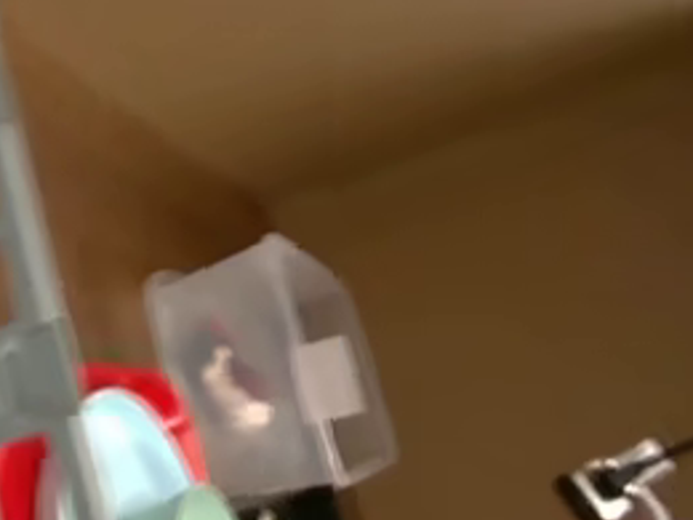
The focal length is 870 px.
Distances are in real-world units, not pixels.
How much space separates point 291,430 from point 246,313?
3.38 inches

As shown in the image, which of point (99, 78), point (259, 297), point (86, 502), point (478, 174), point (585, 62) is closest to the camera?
point (86, 502)

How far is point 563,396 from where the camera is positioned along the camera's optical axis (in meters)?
1.098

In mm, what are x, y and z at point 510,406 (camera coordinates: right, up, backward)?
(195, -182, -1109)

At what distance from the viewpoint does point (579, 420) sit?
1093mm

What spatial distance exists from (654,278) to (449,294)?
0.228 meters

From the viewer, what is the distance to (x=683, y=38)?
3.524 ft

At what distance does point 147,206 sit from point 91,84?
0.105 meters

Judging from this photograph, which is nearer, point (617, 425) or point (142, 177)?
point (142, 177)

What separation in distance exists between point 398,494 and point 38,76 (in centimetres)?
75.5

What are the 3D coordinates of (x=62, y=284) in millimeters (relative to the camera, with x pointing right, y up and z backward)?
(-168, -13, -496)

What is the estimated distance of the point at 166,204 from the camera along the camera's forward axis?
74.3 centimetres

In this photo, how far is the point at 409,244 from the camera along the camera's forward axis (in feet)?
3.775

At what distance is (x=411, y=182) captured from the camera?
1156 mm

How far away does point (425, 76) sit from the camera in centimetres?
90.0

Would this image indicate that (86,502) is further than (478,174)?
No

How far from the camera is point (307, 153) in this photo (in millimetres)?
1020

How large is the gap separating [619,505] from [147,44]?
0.444 meters

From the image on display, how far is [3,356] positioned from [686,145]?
99.0 cm

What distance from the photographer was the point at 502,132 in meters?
1.138

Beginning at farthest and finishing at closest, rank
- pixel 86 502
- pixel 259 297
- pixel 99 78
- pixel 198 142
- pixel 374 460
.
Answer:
pixel 198 142, pixel 374 460, pixel 99 78, pixel 259 297, pixel 86 502

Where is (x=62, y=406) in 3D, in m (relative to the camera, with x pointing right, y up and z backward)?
(-0.084, -0.043, -0.244)

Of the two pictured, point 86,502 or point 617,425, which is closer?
point 86,502
